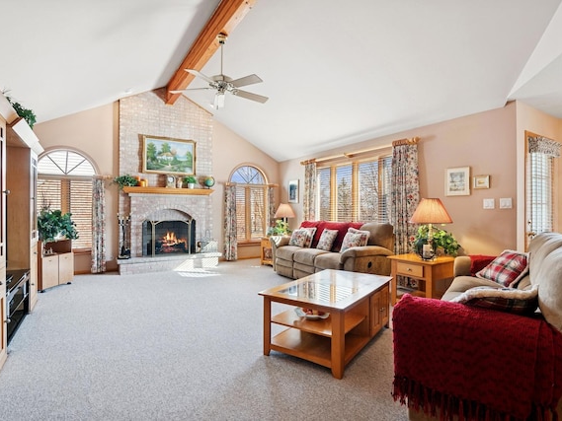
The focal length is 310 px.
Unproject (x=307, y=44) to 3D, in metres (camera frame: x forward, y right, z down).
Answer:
(4.10, 0.35, -2.16)

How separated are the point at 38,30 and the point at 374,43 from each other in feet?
11.4

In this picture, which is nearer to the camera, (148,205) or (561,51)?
(561,51)

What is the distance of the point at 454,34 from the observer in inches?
127

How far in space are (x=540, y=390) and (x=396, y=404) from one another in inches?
33.8

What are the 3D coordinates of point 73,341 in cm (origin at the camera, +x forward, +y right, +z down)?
(295, -195, 123)

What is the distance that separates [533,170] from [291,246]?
379 centimetres

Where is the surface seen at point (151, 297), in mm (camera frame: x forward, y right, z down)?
(4448, -1828, 1229)

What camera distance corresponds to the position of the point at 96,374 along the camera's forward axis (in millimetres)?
2367

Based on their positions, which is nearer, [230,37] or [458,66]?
[458,66]

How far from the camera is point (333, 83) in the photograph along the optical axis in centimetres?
466

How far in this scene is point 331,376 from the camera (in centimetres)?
233

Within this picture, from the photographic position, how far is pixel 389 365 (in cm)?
250

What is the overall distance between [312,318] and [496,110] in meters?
3.57

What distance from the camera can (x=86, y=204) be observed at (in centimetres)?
606

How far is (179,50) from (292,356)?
4601 mm

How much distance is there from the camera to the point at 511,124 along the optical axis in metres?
3.88

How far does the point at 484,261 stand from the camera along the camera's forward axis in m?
3.41

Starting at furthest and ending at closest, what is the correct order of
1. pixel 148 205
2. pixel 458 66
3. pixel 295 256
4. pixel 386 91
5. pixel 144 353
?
pixel 148 205 → pixel 295 256 → pixel 386 91 → pixel 458 66 → pixel 144 353

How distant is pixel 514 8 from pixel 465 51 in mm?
620

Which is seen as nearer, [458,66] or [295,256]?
[458,66]

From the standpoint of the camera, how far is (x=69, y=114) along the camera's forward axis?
5858 mm

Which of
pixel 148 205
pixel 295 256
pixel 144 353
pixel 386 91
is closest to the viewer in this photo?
pixel 144 353
